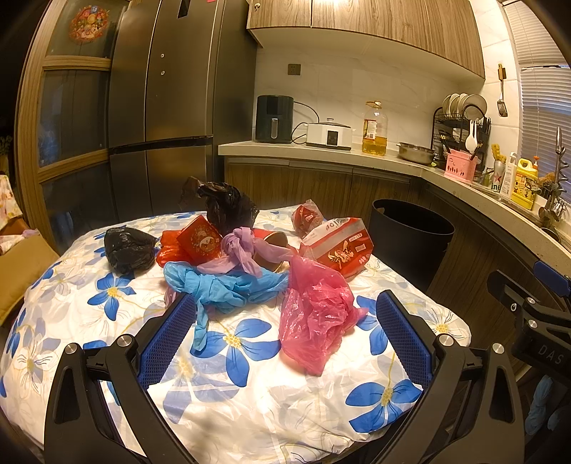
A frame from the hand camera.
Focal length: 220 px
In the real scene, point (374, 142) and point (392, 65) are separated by 68.5 centimetres, point to point.
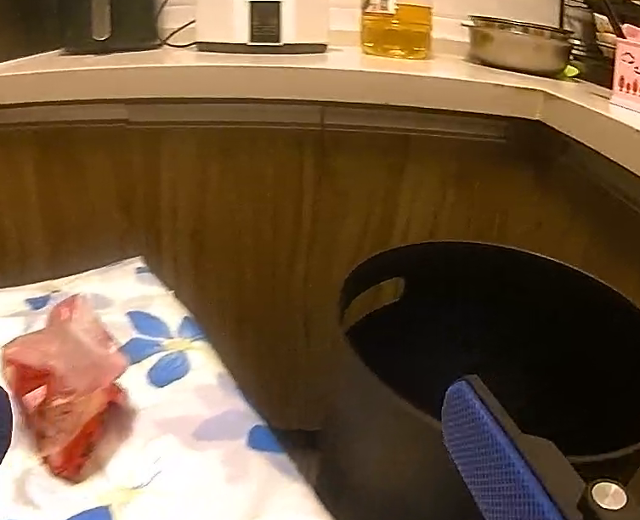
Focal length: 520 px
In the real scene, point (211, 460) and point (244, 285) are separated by 59.0 centimetres, point to point.
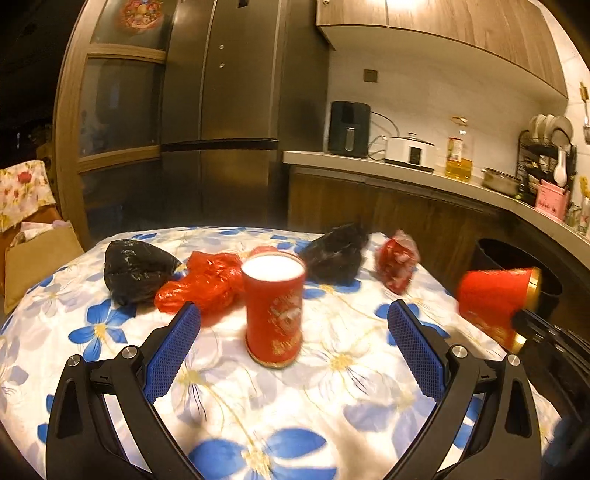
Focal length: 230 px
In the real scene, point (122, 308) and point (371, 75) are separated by 154.9 centimetres, point to point.
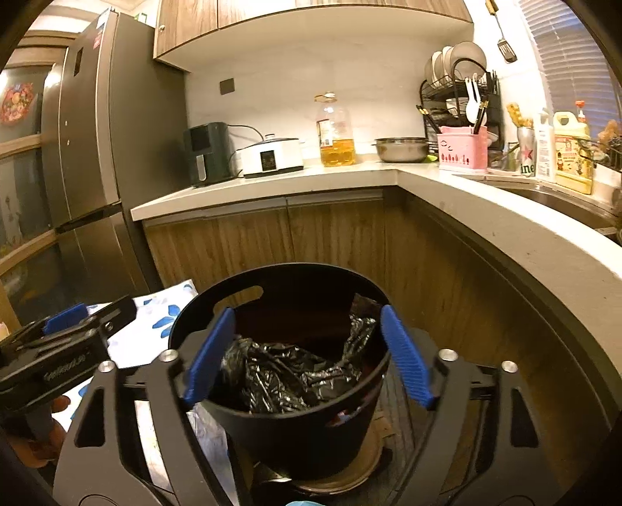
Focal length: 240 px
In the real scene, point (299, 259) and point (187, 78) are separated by 128.5 centimetres, point to point.
